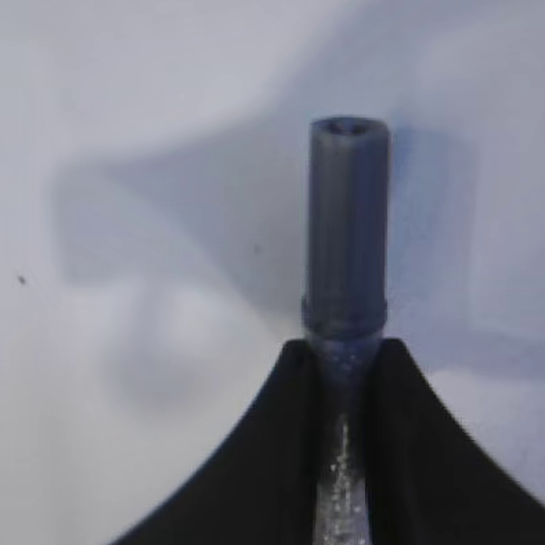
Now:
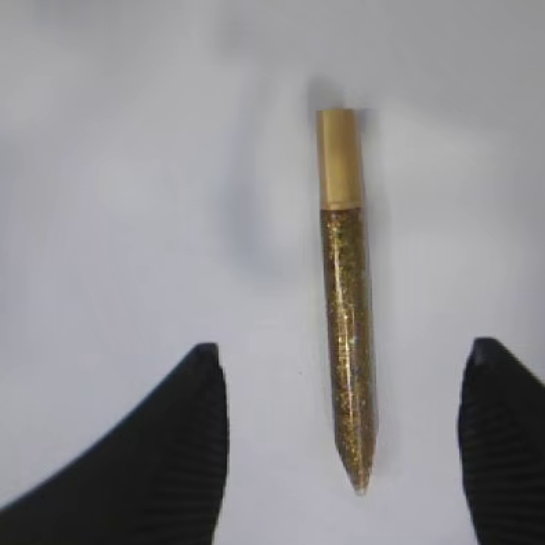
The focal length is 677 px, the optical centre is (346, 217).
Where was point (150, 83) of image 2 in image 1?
out of view
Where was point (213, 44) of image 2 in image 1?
out of view
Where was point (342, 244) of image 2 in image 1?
out of view
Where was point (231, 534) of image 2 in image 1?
out of view
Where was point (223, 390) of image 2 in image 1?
on the gripper
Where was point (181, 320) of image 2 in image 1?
out of view
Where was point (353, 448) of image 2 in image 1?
out of view
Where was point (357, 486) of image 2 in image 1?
out of view
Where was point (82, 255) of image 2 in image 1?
out of view
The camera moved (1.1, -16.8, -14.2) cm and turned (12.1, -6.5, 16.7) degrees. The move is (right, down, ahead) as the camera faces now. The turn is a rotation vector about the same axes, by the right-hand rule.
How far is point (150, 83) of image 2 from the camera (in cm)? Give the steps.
Match in image 1: out of view, so can't triangulate
Depth ≈ 22.7 cm
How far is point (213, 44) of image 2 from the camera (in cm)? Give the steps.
Match in image 1: out of view, so can't triangulate
Depth ≈ 22.4 cm
